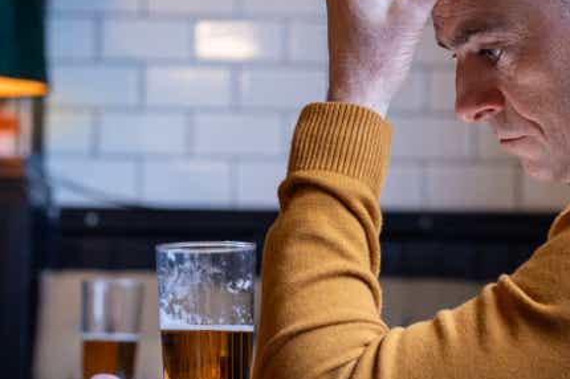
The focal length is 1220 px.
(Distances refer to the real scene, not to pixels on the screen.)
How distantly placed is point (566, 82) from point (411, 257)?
7.62ft

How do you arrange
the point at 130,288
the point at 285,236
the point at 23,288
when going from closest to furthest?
the point at 285,236 → the point at 130,288 → the point at 23,288

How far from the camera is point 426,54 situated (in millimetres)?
3547

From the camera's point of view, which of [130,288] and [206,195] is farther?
[206,195]

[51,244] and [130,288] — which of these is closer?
[130,288]

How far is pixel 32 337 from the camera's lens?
10.6ft

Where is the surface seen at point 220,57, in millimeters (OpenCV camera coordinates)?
(-186, -381, 3540)

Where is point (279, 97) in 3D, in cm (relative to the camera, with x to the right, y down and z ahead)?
(-2, -27, 353)

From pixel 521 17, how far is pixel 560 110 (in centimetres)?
10

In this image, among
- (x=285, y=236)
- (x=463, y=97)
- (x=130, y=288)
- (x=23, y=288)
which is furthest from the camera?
(x=23, y=288)

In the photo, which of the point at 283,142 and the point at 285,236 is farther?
the point at 283,142

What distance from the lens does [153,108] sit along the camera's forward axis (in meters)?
3.53

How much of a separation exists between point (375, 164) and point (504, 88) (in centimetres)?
22

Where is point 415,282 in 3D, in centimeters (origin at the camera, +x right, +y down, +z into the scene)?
(34, 24, 317)

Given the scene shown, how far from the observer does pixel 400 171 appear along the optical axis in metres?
3.50

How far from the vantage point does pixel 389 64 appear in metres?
1.00

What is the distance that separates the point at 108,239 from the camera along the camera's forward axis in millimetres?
3425

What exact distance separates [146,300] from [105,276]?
26 centimetres

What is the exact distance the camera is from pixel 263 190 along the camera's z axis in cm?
349

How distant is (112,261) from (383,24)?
98.3 inches

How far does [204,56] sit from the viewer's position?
3.54 metres

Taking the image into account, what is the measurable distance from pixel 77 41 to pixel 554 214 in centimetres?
146

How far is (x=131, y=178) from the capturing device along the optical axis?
11.5 feet
